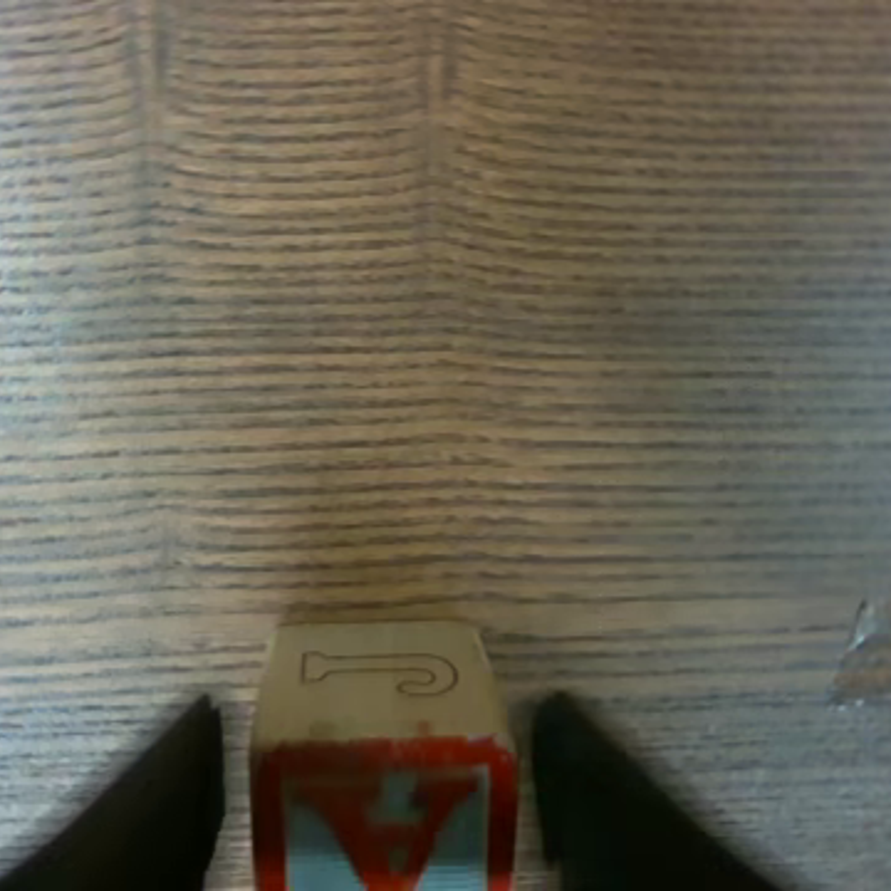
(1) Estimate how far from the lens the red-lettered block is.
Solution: 3.4 inches
